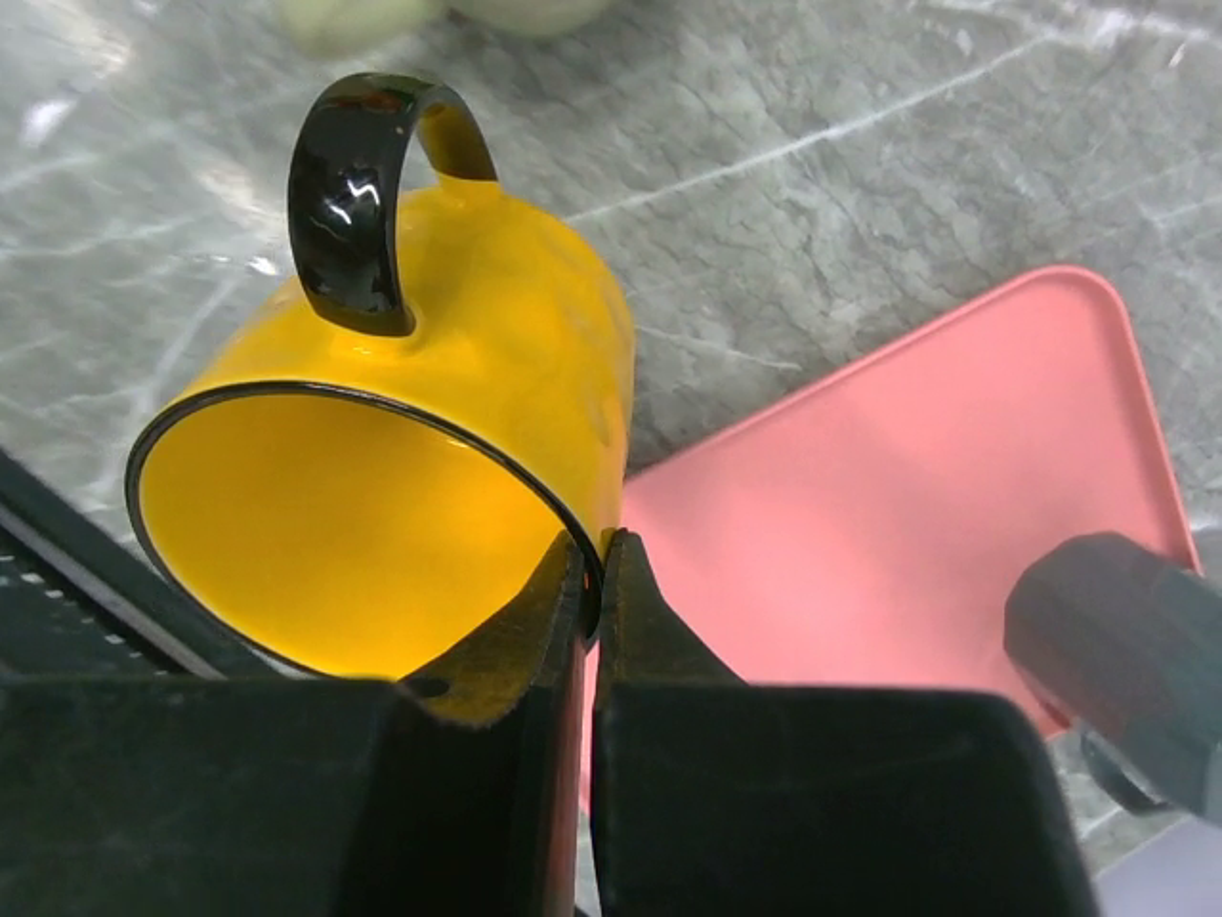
### If this photo were rotated 90 degrees counterclockwise, would the yellow mug end up nearer the top or bottom?
bottom

### If you faced the camera, which of your ears, left or right, would be farther from the pink tray near (846, 539)?
right

### Between saying the yellow mug is on the photo's right and saying it is on the photo's left, which is the mistake, the first or the second?
the first

### Suppose the picture is rotated 270 degrees counterclockwise. Is the pink tray near (846, 539) then in the top or bottom half?
bottom

